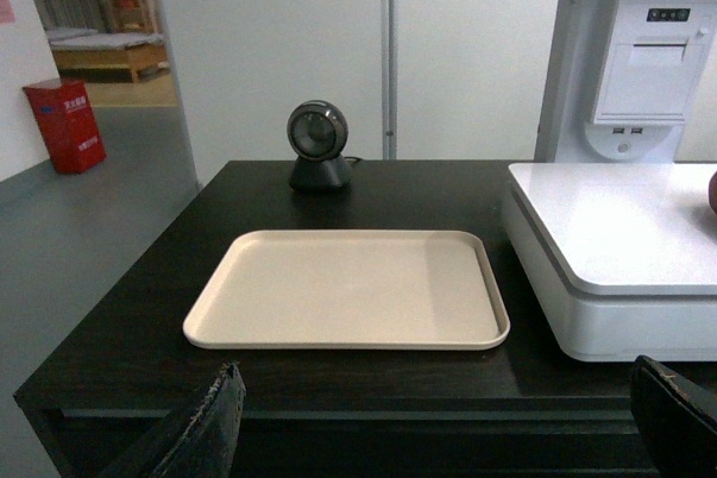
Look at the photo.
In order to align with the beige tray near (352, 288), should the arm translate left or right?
Left

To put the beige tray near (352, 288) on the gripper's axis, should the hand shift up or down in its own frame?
Down

